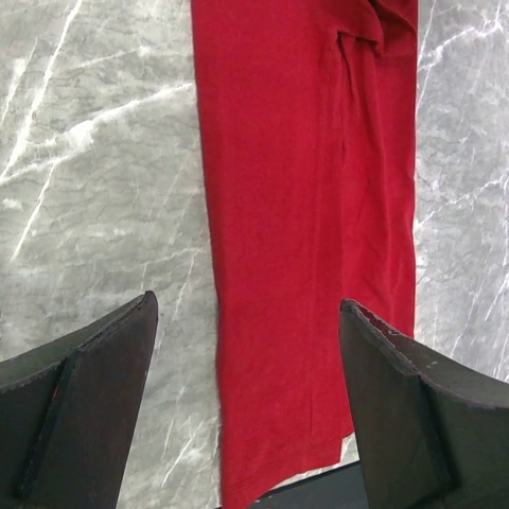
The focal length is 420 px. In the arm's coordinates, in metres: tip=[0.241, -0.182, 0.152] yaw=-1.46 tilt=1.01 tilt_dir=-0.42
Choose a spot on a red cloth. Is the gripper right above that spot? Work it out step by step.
Red cloth: at (305, 82)
Spot straight below the gripper: (116, 272)
Gap right in the picture ~ 0.145 m
Gap up in the picture ~ 0.145 m
Picture right, in the arm's axes = (cos(yaw), sin(yaw)) = (cos(-1.46), sin(-1.46)) = (0.111, -0.994)
Picture up, in the arm's axes = (-sin(yaw), cos(yaw)) = (0.994, 0.111)
Move = gap right * picture right + gap up * picture up = 0.145 * (0.111, -0.994) + 0.145 * (0.994, 0.111) = (0.160, -0.128) m
Target = tip + move = (0.241, -0.182) + (0.160, -0.128) = (0.401, -0.310) m
Length of the move = sqrt(0.160**2 + (-0.128)**2) = 0.205 m
Lined up (within 0.02 m)? 0.205 >= 0.02, so no
